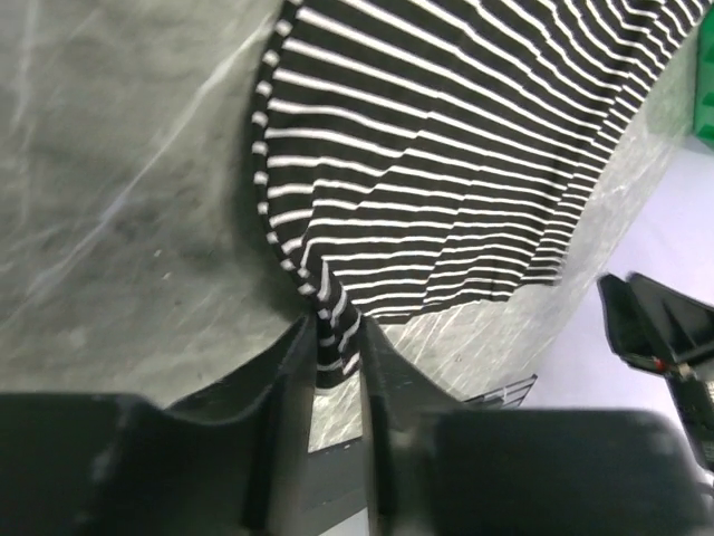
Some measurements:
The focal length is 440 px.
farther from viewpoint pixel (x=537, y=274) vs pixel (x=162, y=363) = Pixel (x=537, y=274).
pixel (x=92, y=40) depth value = 11 cm.
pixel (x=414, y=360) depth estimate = 10 cm.
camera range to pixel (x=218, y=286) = 18 cm.
